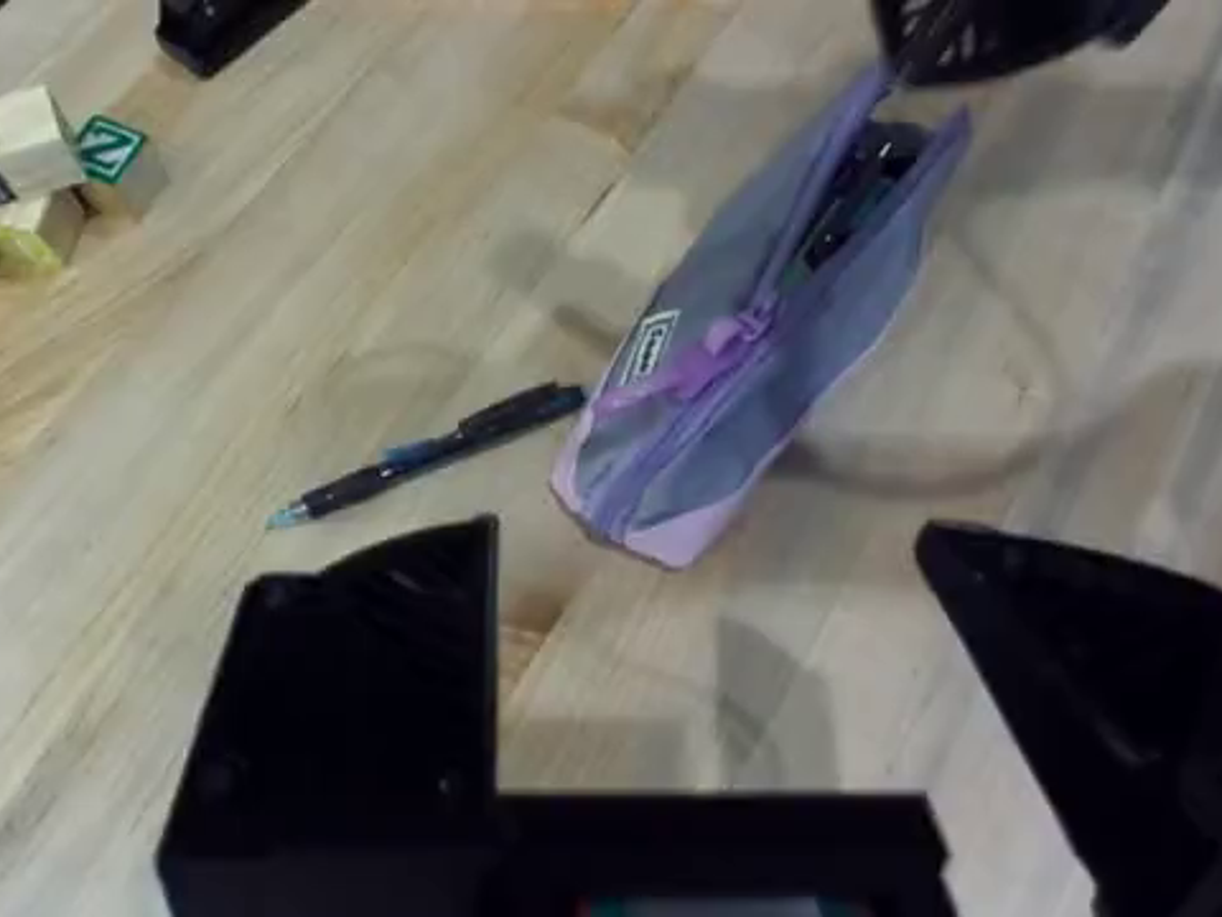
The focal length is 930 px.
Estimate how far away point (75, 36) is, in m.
0.47
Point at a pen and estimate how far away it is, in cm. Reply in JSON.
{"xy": [546, 403], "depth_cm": 40.0}
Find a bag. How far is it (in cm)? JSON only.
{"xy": [759, 322], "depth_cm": 30.9}
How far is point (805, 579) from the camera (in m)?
0.39
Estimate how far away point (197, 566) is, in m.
0.38
